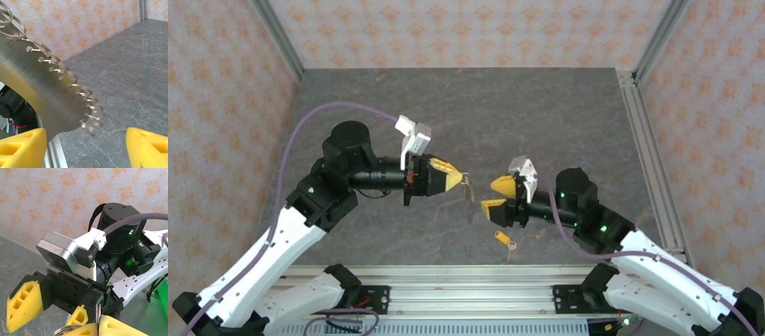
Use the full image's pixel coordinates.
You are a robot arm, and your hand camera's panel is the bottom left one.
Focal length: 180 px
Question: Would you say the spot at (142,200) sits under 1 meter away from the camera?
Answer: Yes

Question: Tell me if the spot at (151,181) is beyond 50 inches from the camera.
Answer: No

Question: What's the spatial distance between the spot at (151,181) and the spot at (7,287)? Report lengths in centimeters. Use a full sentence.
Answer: In the real scene, the spot at (151,181) and the spot at (7,287) are separated by 59.2 centimeters, point to point.

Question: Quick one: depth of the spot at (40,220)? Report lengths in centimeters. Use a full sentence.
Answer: The distance between the lens and the spot at (40,220) is 77.6 centimeters.

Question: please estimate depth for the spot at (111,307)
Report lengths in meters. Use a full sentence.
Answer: From where the picture was taken, the spot at (111,307) is about 0.465 meters away.

